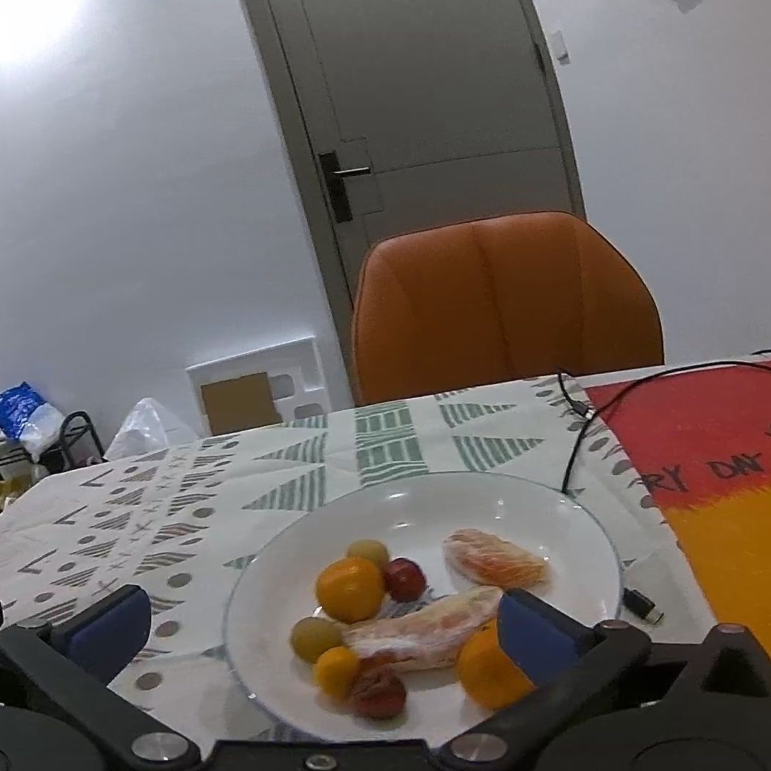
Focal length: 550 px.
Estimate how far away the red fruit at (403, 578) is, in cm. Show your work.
True size ≈ 2.5 cm
Edge pixels: (397, 558), (411, 600)
Size in pixels = sqrt((411 - 397)^2 + (600 - 558)^2) = 44 px
Depth = focal length * true size / size in pixels = 550 * 2.5 / 44 = 31.2 cm
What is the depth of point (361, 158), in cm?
146.5
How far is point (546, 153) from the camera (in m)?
1.383
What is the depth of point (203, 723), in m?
0.257
